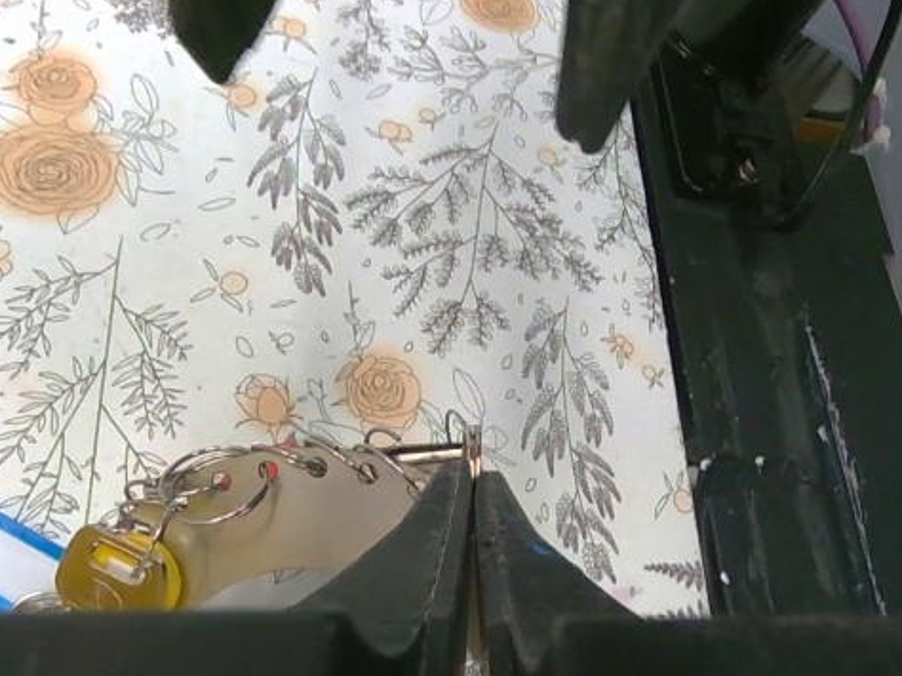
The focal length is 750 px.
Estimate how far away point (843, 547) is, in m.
0.281
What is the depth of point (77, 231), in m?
0.254
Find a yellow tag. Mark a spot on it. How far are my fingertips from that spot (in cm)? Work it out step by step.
Where the fingertips would meet: at (472, 484), depth ~ 14.9 cm
Yellow tag: at (99, 576), depth ~ 16.5 cm
Ahead = object depth - fingertip depth = 16.5 - 14.9 = 1.6 cm
Right of the fingertips ~ -8.3 cm
Down from the fingertips ~ 2.3 cm
Straight-line distance = sqrt(ahead**2 + right**2 + down**2) = sqrt(1.6**2 + (-8.3)**2 + 2.3**2) = 8.8 cm
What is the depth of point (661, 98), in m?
0.362
